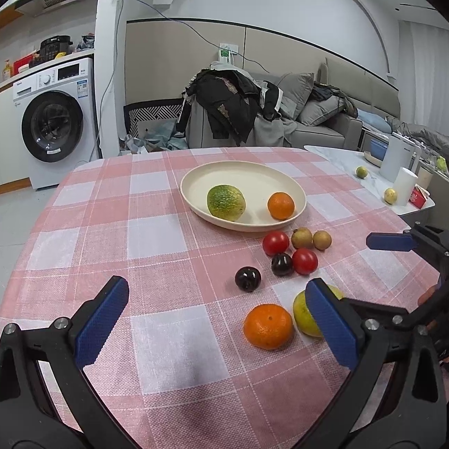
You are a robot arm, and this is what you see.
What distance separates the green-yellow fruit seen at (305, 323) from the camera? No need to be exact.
Approximately 15 centimetres.

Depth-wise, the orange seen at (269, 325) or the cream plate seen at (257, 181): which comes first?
Closer: the orange

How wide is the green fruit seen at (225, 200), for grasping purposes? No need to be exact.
Roughly 5 centimetres.

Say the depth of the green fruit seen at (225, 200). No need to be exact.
That's 26 centimetres.

